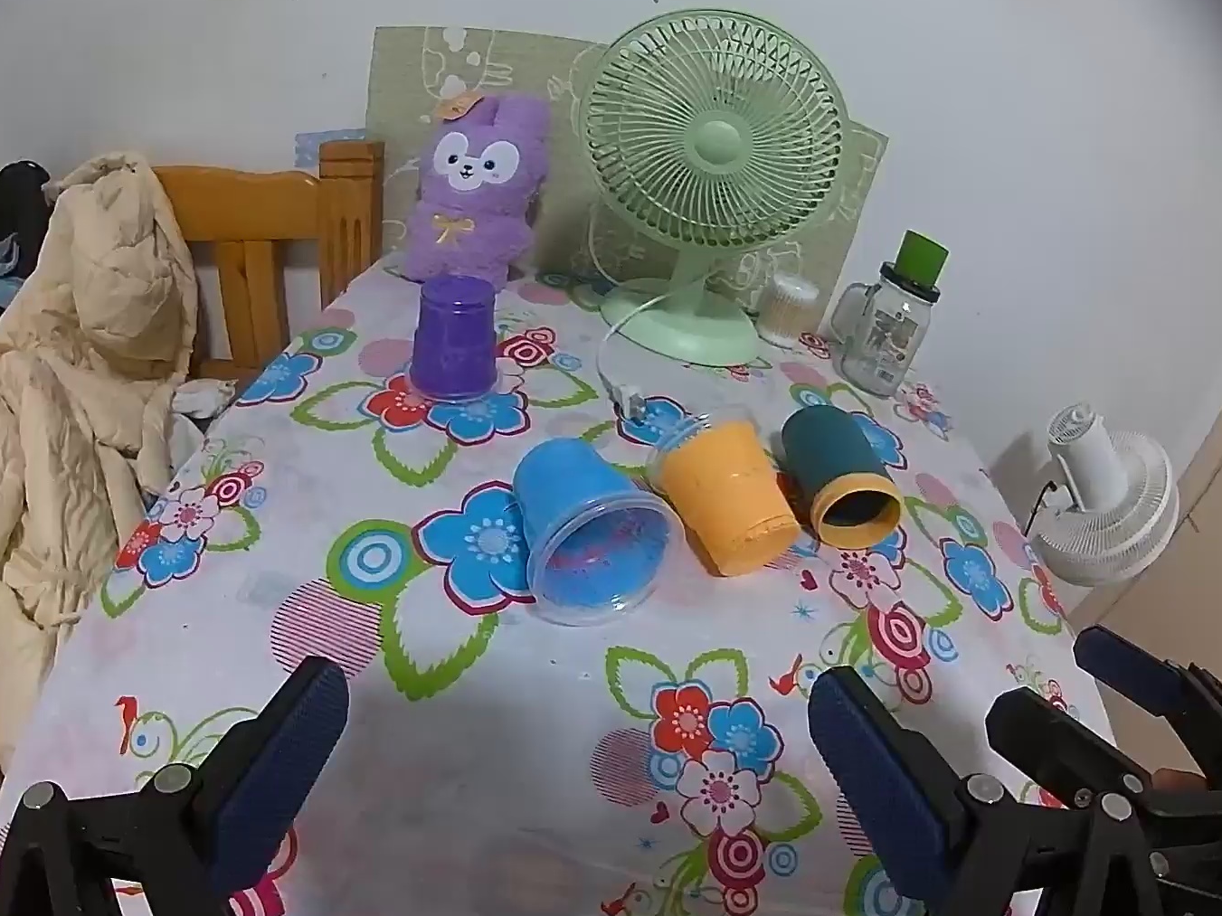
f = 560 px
**Question:** Does nudging the purple cup at pixel (x=450, y=337) on its right side, as the camera sees it, move it closer or farther, relative to the dark teal cup at pixel (x=838, y=467)?
**Answer:** farther

**Question:** If the image were flipped so that up becomes down, which side of the purple cup at pixel (x=450, y=337) would the orange cup at pixel (x=727, y=500) be on, right or left?
**Answer:** right

**Question:** If the purple plush toy and the orange cup at pixel (x=727, y=500) were slid sideways until both sat on one line of sight from the camera, which would block the view of the other, the orange cup at pixel (x=727, y=500) or the purple plush toy?
**Answer:** the orange cup

**Question:** Trimming the picture from its right side, which would disappear sooner: the purple plush toy or the green desk fan?
**Answer:** the green desk fan

**Question:** Does reaching the orange cup at pixel (x=727, y=500) with the camera take a longer move than reaching the green lid?
**Answer:** no

**Question:** If a tool must reach the green lid from the side facing the green desk fan, is that left or right, from the camera's view?
**Answer:** left

